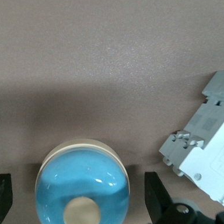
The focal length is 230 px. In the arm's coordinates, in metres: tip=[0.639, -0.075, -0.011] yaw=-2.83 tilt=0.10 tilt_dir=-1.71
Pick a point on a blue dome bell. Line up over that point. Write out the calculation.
Blue dome bell: at (83, 191)
Spot straight below the gripper: (77, 176)
Offset right in the image ≈ 0.004 m
Offset up in the image ≈ 0.008 m (measured in the arm's xy plane; from this camera angle, the point appears below the landing spot)
Image right, in the arm's axes = (cos(yaw), sin(yaw)) = (cos(-2.83), sin(-2.83)) = (-0.952, -0.307)
Image up, in the arm's axes = (-sin(yaw), cos(yaw)) = (0.307, -0.952)
Move = offset right × image right + offset up × image up = 0.004 × (-0.952, -0.307) + 0.008 × (0.307, -0.952) = (-0.001, -0.009) m
Target = tip + move = (0.639, -0.075) + (-0.001, -0.009) = (0.638, -0.084) m
Distance to move = √((-0.001)² + (-0.009)²) = 0.009 m
Lined up to begin with (within 0.02 m)? 0.009 < 0.02, so yes
